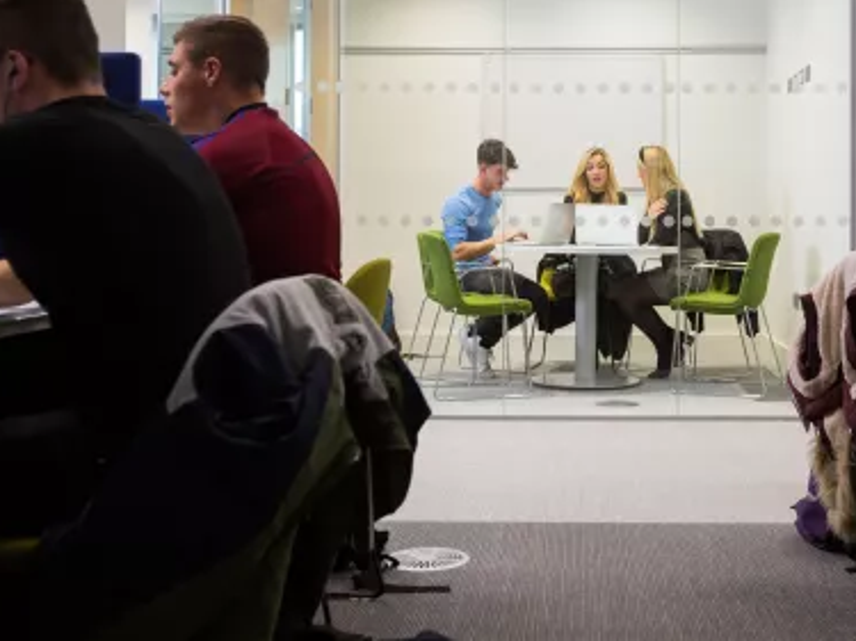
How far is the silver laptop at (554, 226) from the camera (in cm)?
657.8
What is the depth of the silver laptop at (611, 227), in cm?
659.4
